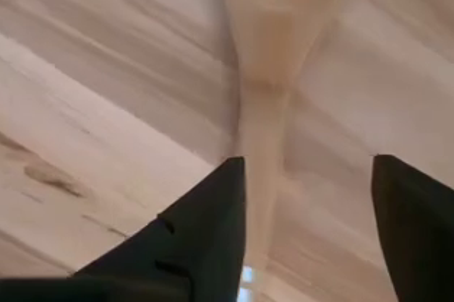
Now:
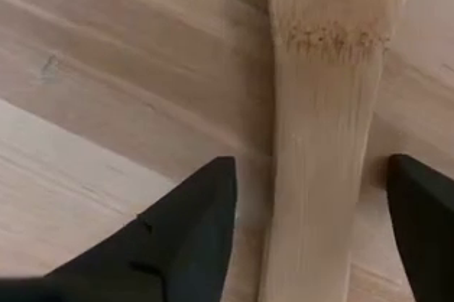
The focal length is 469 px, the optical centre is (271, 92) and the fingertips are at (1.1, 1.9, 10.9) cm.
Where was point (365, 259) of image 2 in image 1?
[290, 210]
